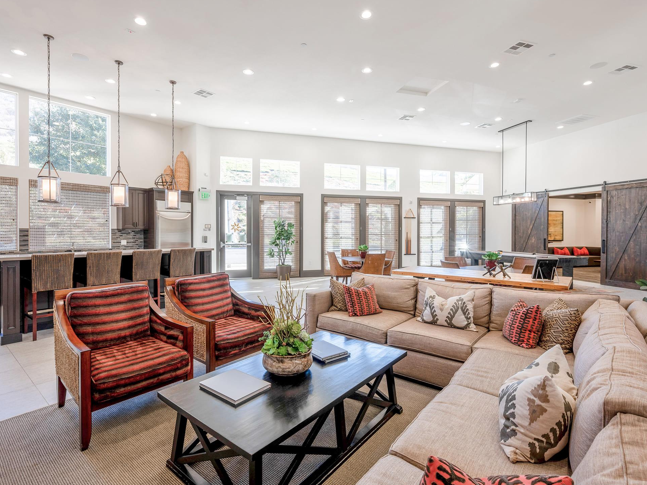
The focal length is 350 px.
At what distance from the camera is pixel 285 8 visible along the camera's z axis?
12.0ft

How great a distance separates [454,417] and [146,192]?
7551 mm

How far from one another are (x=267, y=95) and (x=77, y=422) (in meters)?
5.45

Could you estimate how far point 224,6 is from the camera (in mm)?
3615

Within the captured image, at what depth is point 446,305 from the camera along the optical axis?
3.26m

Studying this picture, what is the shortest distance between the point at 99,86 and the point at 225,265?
4.44 meters

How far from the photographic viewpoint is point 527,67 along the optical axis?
16.9 feet

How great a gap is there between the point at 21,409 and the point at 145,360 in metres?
1.09

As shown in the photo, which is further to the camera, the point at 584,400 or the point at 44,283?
the point at 44,283

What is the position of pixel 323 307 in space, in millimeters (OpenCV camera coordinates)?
(-6, 692, 3719)

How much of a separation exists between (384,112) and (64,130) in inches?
250

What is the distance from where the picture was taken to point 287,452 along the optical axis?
1.91 metres

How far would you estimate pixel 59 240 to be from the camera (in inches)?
253

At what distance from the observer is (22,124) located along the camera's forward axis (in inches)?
233

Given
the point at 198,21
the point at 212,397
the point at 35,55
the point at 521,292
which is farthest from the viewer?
the point at 35,55

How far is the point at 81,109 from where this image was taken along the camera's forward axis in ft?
21.7

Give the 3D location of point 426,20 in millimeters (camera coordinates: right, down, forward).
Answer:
(1164, -2537, 3912)

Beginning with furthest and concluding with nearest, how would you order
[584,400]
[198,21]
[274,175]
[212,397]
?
[274,175], [198,21], [212,397], [584,400]

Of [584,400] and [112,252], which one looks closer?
[584,400]

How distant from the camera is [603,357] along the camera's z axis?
1562 millimetres

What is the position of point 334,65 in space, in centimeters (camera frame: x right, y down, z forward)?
(15, -258, 496)

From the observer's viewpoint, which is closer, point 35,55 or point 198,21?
point 198,21

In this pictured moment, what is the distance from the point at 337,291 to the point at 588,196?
11366mm
